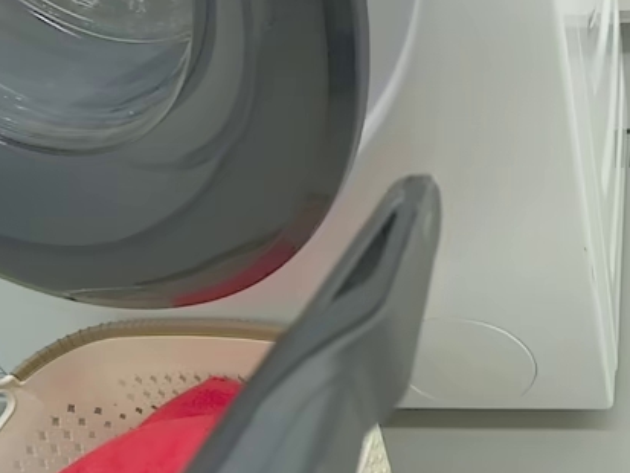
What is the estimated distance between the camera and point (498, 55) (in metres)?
0.38

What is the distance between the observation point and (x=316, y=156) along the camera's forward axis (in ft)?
1.33

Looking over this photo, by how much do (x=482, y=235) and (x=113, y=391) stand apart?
0.32m

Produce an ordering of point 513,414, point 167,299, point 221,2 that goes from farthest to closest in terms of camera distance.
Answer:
point 513,414
point 167,299
point 221,2

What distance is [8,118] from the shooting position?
524 mm

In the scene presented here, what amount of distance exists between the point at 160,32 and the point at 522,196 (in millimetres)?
239

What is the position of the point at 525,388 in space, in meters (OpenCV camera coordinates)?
(0.153, 0.115, 0.558)

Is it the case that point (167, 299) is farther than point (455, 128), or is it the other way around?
point (167, 299)

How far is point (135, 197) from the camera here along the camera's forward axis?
484 mm

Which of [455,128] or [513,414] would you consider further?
[513,414]

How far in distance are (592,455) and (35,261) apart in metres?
0.40

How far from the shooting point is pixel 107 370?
0.64m

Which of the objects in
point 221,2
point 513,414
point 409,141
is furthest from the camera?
point 513,414

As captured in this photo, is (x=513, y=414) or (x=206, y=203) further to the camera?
(x=513, y=414)

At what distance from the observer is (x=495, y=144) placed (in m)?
0.41

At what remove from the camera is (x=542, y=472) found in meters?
0.56

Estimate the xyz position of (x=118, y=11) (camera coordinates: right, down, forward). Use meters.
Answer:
(-0.118, -0.139, 0.499)

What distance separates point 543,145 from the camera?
0.41 meters

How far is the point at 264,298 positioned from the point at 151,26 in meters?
0.20

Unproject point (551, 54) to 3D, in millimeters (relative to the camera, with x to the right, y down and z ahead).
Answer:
(116, -92, 364)

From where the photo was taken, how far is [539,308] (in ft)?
1.63

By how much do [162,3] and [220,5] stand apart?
0.12 metres

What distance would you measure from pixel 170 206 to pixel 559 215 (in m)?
0.23
